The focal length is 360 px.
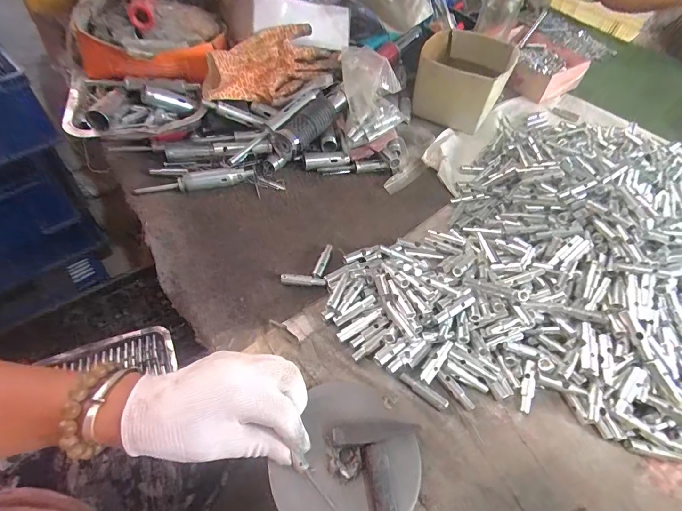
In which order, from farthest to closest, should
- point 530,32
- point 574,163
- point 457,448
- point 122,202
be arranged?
point 122,202 > point 530,32 > point 574,163 > point 457,448

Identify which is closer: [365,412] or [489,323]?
[365,412]

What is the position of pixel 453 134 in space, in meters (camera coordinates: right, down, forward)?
(0.195, -0.210, 0.632)

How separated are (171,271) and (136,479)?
24.6cm

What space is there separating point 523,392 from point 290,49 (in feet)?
1.854

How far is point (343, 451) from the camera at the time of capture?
0.309m

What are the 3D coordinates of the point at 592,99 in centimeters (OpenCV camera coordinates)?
(53.8, -33.3, 78.0)

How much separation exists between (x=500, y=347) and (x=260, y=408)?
10.09 inches

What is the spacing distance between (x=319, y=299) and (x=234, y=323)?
0.312 ft

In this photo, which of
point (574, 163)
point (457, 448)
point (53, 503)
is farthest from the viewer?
point (574, 163)

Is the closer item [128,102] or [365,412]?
[365,412]

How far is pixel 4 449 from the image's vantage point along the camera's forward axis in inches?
11.14

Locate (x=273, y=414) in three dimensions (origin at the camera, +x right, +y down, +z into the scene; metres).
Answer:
(-0.052, 0.122, 0.280)

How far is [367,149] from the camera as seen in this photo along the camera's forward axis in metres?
0.555

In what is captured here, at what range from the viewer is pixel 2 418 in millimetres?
276

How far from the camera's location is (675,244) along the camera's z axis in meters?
0.420

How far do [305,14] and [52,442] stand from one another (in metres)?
0.650

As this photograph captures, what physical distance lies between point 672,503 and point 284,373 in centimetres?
37.0

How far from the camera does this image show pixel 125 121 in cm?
49.9

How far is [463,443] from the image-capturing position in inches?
13.16

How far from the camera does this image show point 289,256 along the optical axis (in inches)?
17.52

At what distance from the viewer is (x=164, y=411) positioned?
26.7 centimetres
